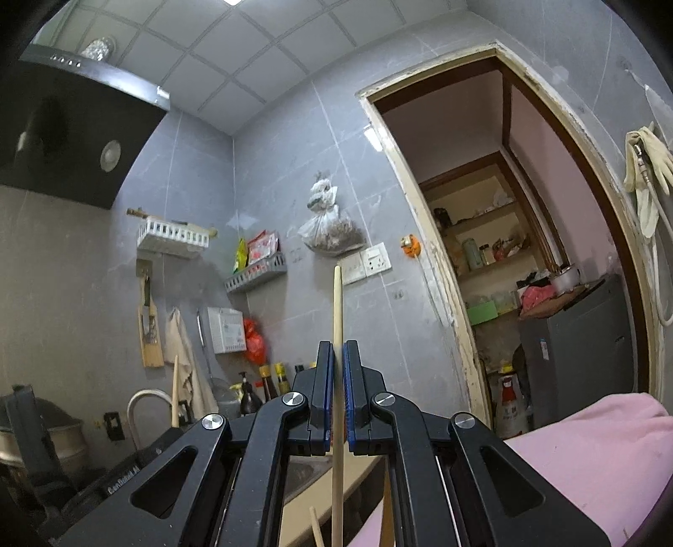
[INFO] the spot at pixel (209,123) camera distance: 116.6 cm
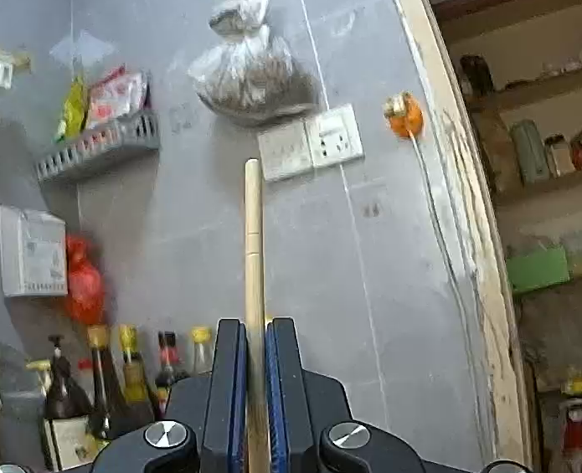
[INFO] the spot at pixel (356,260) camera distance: 78.5 cm
